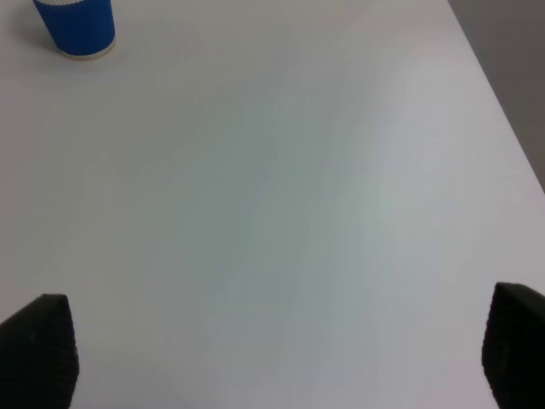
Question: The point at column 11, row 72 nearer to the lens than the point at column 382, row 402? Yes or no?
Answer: no

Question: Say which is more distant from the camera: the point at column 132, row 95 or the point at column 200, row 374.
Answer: the point at column 132, row 95

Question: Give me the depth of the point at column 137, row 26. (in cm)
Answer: about 54.4cm

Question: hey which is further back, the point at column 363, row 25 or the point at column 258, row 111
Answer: the point at column 363, row 25

